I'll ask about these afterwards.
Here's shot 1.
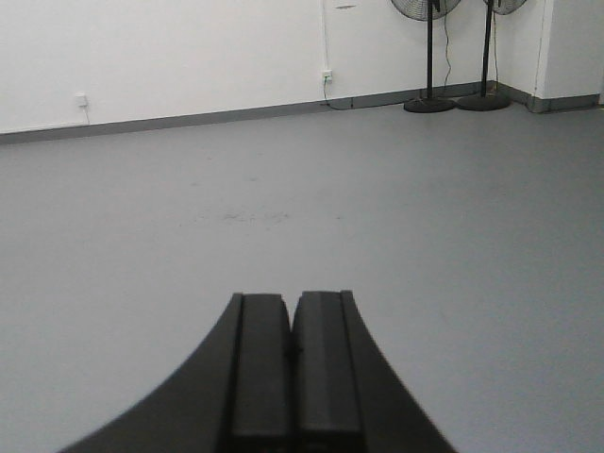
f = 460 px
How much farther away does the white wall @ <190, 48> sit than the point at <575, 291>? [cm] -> 214 cm
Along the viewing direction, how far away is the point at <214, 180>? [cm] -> 264 cm
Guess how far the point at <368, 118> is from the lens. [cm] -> 348 cm
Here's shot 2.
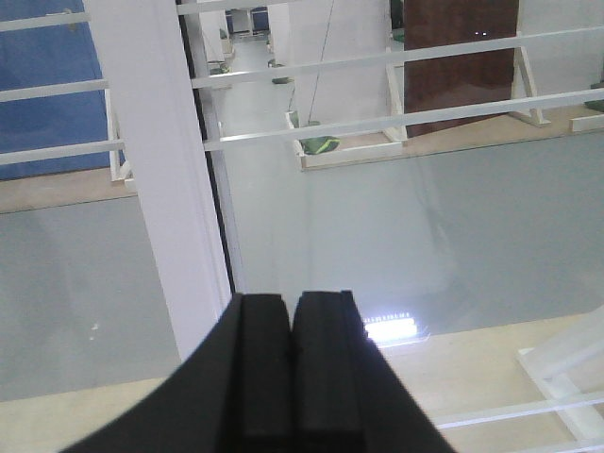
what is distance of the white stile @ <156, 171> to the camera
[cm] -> 50 cm
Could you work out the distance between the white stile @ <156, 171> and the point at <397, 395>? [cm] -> 45 cm
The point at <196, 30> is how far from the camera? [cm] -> 45 cm
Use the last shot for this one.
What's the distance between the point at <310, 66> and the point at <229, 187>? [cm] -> 16 cm
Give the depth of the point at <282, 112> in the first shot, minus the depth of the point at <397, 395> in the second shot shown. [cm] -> 375 cm
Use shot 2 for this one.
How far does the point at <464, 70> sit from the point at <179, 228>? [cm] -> 35 cm
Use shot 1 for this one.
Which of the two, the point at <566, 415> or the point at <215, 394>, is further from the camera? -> the point at <566, 415>
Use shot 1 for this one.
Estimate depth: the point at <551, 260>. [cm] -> 162 cm
